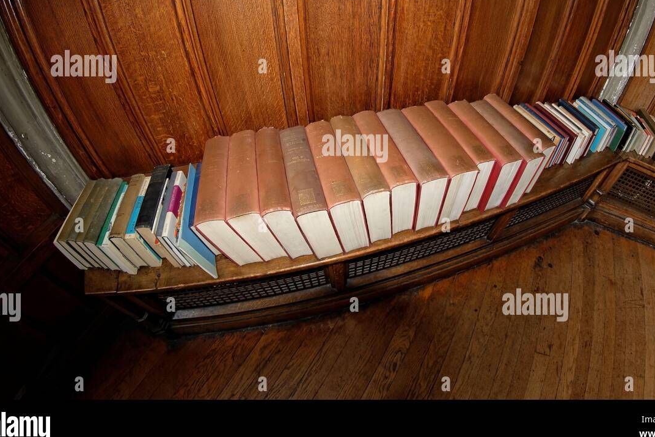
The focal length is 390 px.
Prompt: the blue paperback book @ [187, 221] vs the metal mesh grille @ [244, 290], which is further away
Reply in plain English.
Response: I think the metal mesh grille.

Prompt: What distance separates the metal mesh grille @ [244, 290] from the pink hardcover book @ [338, 187]? Reply in plain English.
Response: Best guess: 49.7 centimetres.

Prompt: What's the distance to the wooden shelf @ [311, 261] from the camera position? Reply in plain English.
Response: The camera is 97.5 centimetres from the wooden shelf @ [311, 261].

Prompt: Find which of the pink hardcover book @ [338, 187] and the spot at pixel [338, 108] lies farther from the camera. Reply in plain English.
Response: The farther one is the spot at pixel [338, 108].

Prompt: the spot at pixel [380, 175] or the spot at pixel [249, 368] nearer to camera
Reply in plain English.
Response: The spot at pixel [380, 175] is closer to the camera.

